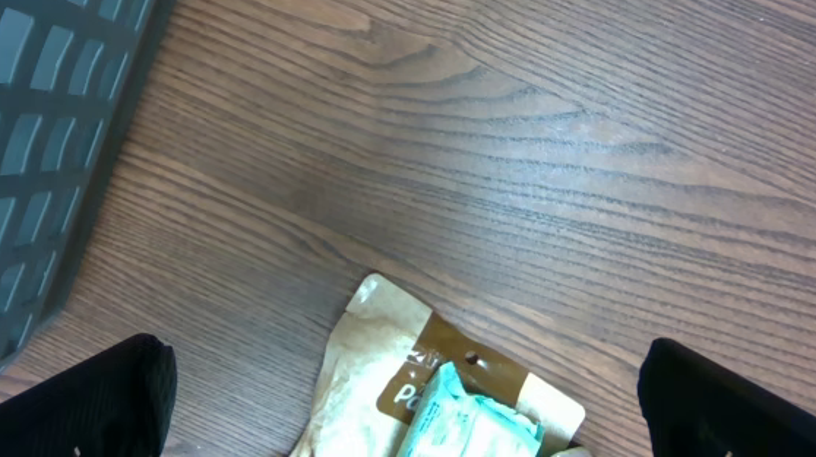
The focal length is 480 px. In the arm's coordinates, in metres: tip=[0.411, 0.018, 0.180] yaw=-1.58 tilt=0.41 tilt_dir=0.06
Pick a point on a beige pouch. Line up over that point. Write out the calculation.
Beige pouch: pixel (395, 340)
Spot straight below the gripper: (402, 238)
Error right in the picture ≈ -0.003 m
Error up in the picture ≈ -0.056 m
Picture right, in the arm's axes = (cos(yaw), sin(yaw)) = (cos(-1.58), sin(-1.58)) = (-0.009, -1.000)
Picture up, in the arm's axes = (-sin(yaw), cos(yaw)) = (1.000, -0.009)
Move = error right · picture right + error up · picture up = -0.003 · (-0.009, -1.000) + (-0.056) · (1.000, -0.009) = (-0.056, 0.004) m
Target = tip + move = (0.411, 0.018) + (-0.056, 0.004) = (0.355, 0.022) m
Length of the move = √((-0.056)² + 0.004²) = 0.056 m
Lined up before moving (within 0.02 m)? 0.056 ≥ 0.02, so no
